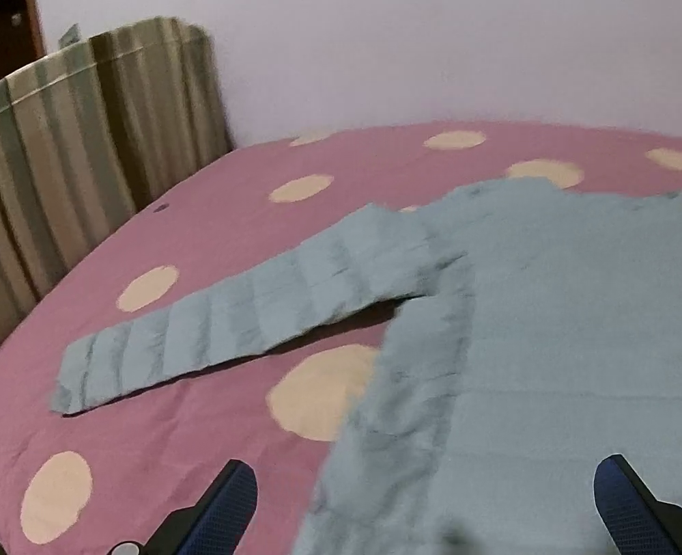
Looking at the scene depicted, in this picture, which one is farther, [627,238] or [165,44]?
[165,44]

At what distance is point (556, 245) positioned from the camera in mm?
331

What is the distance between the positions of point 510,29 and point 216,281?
0.648 m

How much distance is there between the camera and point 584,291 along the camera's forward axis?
27.2cm

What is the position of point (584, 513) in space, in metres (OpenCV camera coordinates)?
(0.107, 0.105, 0.144)

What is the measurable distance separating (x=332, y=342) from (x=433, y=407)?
0.122 m

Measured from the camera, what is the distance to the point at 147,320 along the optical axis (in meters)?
0.413

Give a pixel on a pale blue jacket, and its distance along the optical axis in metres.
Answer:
(592,382), 0.204 metres

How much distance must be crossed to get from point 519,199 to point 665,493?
335 millimetres

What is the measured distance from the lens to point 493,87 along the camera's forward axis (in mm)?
710

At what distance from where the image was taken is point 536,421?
0.194 metres

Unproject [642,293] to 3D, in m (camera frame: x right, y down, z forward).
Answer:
(0.223, 0.004, 0.256)

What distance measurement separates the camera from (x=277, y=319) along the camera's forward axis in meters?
0.350

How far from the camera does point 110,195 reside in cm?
78.1

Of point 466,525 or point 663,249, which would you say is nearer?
point 466,525

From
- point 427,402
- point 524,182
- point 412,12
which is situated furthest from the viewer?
point 412,12

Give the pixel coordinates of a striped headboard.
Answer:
(32, 177)

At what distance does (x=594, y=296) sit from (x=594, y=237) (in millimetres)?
94

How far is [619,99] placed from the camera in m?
0.595

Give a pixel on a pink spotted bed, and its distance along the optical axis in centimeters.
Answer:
(162, 437), 27.9 centimeters
